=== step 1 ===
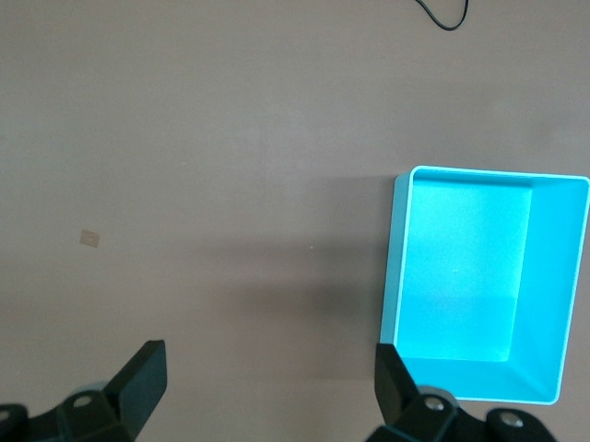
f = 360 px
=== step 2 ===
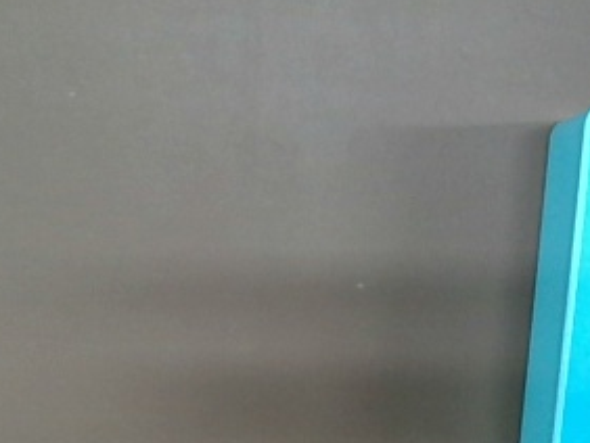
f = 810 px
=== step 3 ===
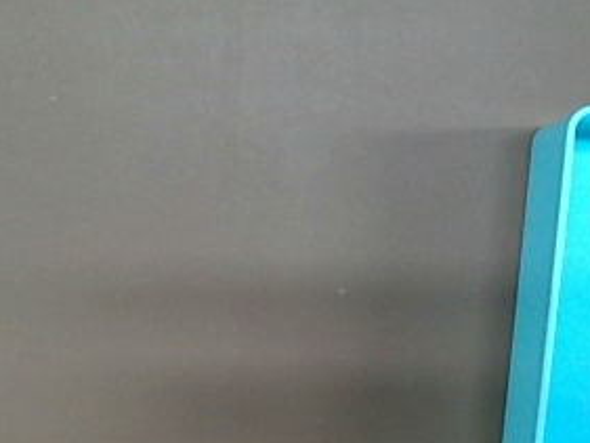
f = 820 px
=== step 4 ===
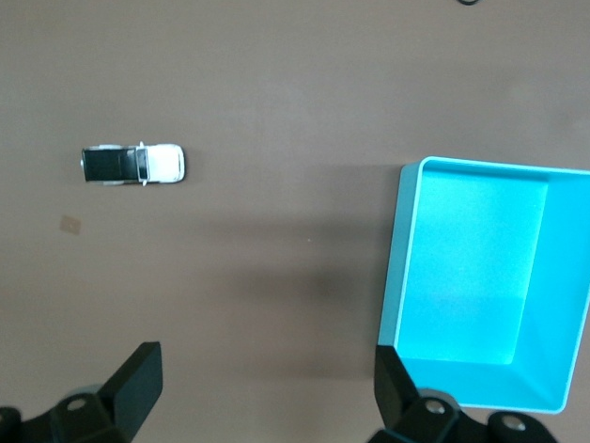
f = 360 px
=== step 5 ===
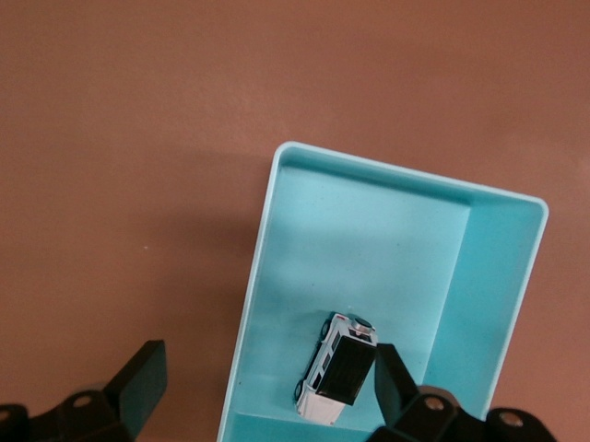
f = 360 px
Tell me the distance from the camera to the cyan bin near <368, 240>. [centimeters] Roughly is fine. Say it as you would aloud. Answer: thirty-nine centimetres
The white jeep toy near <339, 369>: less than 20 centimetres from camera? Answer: no
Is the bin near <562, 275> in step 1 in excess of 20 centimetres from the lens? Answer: yes
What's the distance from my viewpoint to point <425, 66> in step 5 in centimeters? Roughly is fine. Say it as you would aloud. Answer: thirty-eight centimetres
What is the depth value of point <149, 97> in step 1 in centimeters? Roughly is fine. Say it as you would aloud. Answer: fifty-four centimetres
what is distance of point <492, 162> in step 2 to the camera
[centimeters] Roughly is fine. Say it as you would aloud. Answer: fifty-five centimetres
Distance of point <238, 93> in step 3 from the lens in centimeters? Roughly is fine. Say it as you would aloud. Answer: fifty-five centimetres
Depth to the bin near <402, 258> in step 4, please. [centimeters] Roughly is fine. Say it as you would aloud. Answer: forty-six centimetres
